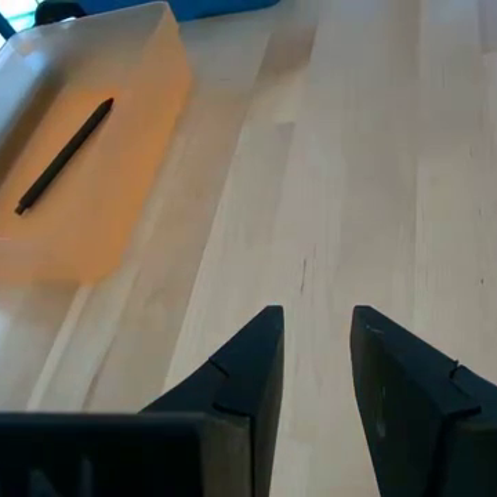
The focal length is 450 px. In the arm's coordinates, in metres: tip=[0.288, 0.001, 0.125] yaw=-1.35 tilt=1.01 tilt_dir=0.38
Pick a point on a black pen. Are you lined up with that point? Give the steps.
Black pen: pixel (31, 198)
Going straight down, the gripper lands at: (369, 456)
Offset right in the picture ≈ -0.267 m
Offset up in the picture ≈ 0.221 m
Picture right, in the arm's axes = (cos(yaw), sin(yaw)) = (cos(-1.35), sin(-1.35)) = (0.219, -0.976)
Picture up, in the arm's axes = (-sin(yaw), cos(yaw)) = (0.976, 0.219)
Move = offset right × picture right + offset up × picture up = -0.267 × (0.219, -0.976) + 0.221 × (0.976, 0.219) = (0.157, 0.309) m
New position = tip + move = (0.288, 0.001) + (0.157, 0.309) = (0.445, 0.310) m
Length of the move = √(0.157² + 0.309²) = 0.347 m
Lined up (within 0.02 m)? 0.347 ≥ 0.02, so no
